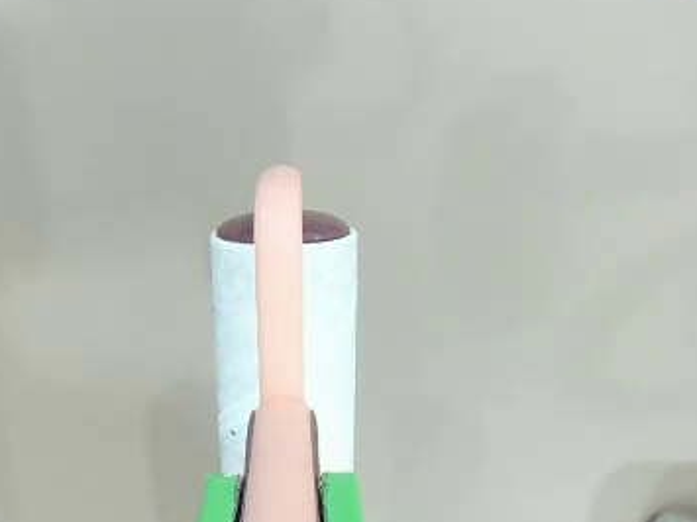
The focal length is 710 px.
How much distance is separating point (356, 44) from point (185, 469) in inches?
9.66

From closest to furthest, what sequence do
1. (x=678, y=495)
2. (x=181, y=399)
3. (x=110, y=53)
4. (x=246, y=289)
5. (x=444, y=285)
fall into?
(x=246, y=289) → (x=110, y=53) → (x=181, y=399) → (x=444, y=285) → (x=678, y=495)

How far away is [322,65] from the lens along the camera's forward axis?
364mm

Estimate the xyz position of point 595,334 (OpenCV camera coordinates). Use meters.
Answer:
(0.158, 0.044, 0.435)

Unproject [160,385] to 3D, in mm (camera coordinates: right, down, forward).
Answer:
(-97, 64, 356)

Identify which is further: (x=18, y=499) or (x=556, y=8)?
(x=556, y=8)

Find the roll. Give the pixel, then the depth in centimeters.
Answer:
(234,336), 18.4 centimeters

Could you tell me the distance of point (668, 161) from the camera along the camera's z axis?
44.1 centimetres

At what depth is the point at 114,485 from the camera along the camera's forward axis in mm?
353

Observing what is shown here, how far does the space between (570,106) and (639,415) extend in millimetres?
211

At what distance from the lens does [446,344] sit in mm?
403

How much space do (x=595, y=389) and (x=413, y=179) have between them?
0.186 meters

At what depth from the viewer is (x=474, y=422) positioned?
415 mm

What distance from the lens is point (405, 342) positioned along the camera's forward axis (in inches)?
15.55

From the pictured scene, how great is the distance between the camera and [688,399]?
470 millimetres

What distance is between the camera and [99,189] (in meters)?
0.336

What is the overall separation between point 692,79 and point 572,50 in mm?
104

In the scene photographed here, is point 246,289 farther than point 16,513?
No
